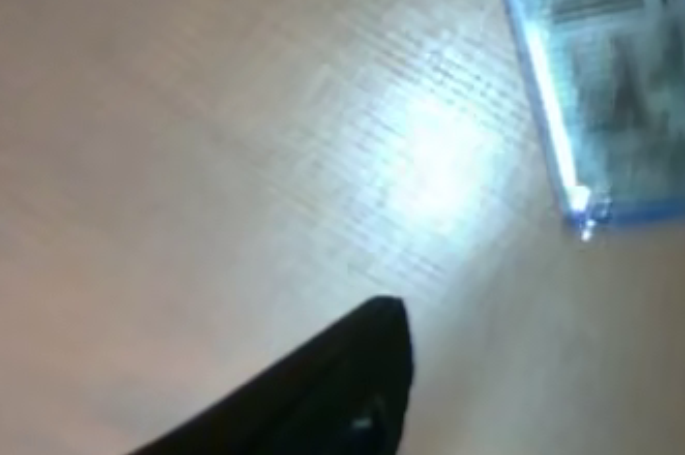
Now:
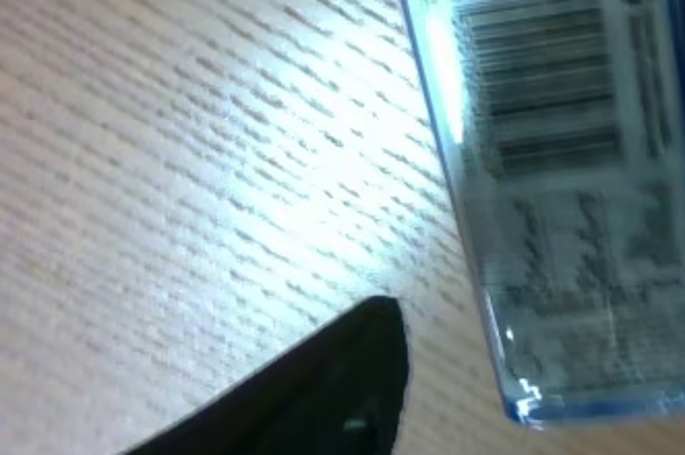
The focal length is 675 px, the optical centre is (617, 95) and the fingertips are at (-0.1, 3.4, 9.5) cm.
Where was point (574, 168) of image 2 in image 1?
[607, 18]
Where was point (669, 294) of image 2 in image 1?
[684, 115]
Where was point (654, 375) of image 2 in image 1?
[676, 183]
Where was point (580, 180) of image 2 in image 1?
[612, 27]
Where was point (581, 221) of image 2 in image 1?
[615, 60]
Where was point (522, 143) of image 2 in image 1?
[568, 3]
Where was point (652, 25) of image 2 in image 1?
out of view
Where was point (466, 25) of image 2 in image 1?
out of view
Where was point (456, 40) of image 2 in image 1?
out of view
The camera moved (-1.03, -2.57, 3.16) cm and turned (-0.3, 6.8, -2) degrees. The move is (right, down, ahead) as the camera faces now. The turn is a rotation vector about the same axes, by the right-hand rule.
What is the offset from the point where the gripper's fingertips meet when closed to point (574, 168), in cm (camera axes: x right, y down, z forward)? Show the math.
Match in image 1: (607, 18)
Lens distortion: small
Corrected for the turn = (607, 18) rotated by (0.3, -6.8, 2) degrees = (529, 12)
Shift in y = 12 - 168 = -156 px
Pixels from centre = 12 - 95 = -83 px
Depth = (focal length × move down - pixels from centre × move ahead) / shift = (675 × (-2.57) - (-83) × 3.16) / (-156) = (-1734.75 - (-262.28)) / (-156) = -1472.47 / (-156) = 9.4 cm
Right of the camera = (x - centre x) × depth / focal length = (574 - 617) × 9.4 / 675 = -0.6 cm
Down from the camera = (y - centre y) × depth / focal length = (168 - 95) × 9.4 / 675 = 1.0 cm
From the fingertips = (right, down, depth) - fingertips = (-0.6, 1.0, 9.4) - (-0.1, 3.4, 9.5) = (-0.5, -2.4, -0.1) cm
Would closing now pinch that exact spot? no
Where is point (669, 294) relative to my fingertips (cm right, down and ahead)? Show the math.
Match in image 1: (684, 115)
Lens distortion: small
Corrected for the turn = (684, 115) rotated by (0.3, -6.8, 2) degrees = (603, 112)
Shift in y = 112 - 294 = -182 px
Pixels from centre = 112 - 95 = 17 px
Depth = (focal length × move down - pixels from centre × move ahead) / shift = (675 × (-2.57) - 17 × 3.16) / (-182) = (-1734.75 - 53.72) / (-182) = -1788.47 / (-182) = 9.8 cm
Right of the camera = (x - centre x) × depth / focal length = (669 - 617) × 9.8 / 675 = 0.8 cm
Down from the camera = (y - centre y) × depth / focal length = (294 - 95) × 9.8 / 675 = 2.9 cm
From the fingertips = (right, down, depth) - fingertips = (0.8, 2.9, 9.8) - (-0.1, 3.4, 9.5) = (0.9, -0.5, 0.3) cm
Would closing now pinch that exact spot? yes
